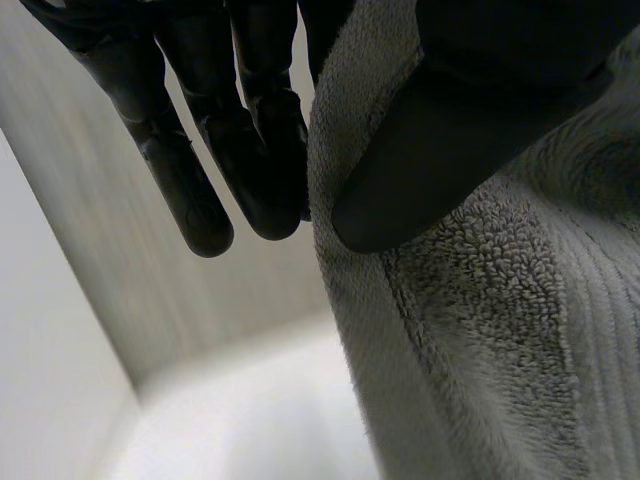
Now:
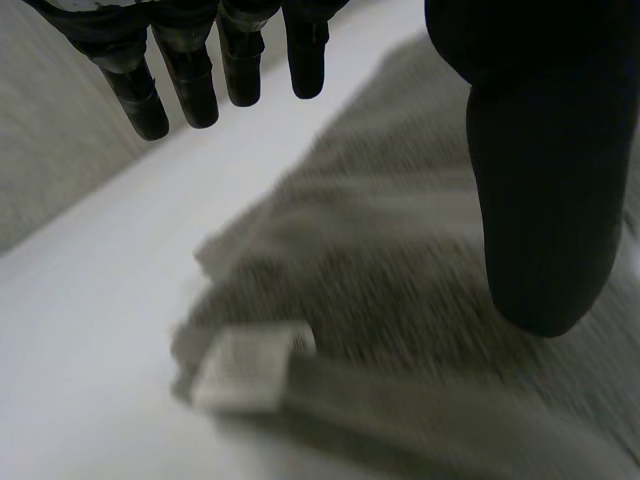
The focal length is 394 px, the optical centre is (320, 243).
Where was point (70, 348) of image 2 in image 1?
out of view
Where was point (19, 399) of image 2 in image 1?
out of view
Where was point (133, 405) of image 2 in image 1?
out of view
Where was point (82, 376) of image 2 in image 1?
out of view
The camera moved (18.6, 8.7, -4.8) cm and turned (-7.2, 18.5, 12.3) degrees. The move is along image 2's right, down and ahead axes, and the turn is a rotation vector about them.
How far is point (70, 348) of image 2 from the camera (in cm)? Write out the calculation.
In image 1: out of view, so can't triangulate
Depth ≈ 37.2 cm
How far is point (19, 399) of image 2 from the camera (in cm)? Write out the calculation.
In image 1: out of view, so can't triangulate
Depth ≈ 33.0 cm
